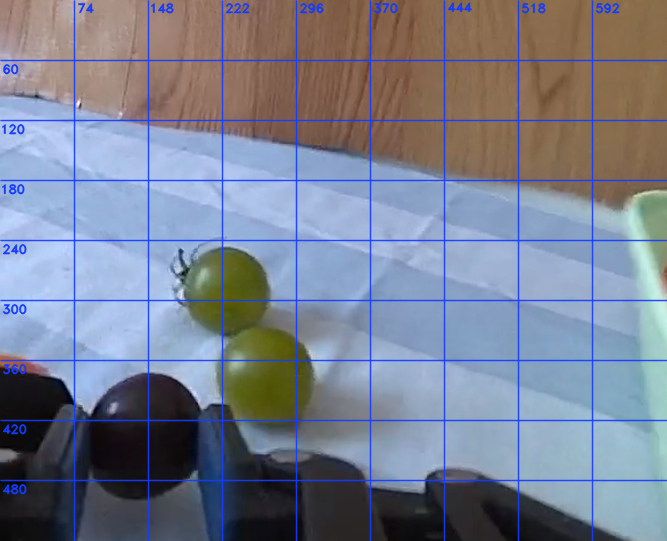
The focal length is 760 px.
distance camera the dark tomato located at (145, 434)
Close to 12.8 centimetres.
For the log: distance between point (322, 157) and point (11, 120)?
Roughly 19.3 centimetres.
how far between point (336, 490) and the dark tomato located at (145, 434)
5.0 centimetres
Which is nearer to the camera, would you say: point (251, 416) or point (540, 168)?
Point (251, 416) sits closer.
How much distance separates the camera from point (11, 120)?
43.4 centimetres or so.
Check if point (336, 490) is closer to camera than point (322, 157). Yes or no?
Yes.
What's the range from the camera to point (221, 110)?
Looks like 45.2 centimetres.
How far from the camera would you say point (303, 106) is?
About 43.9 centimetres from the camera.
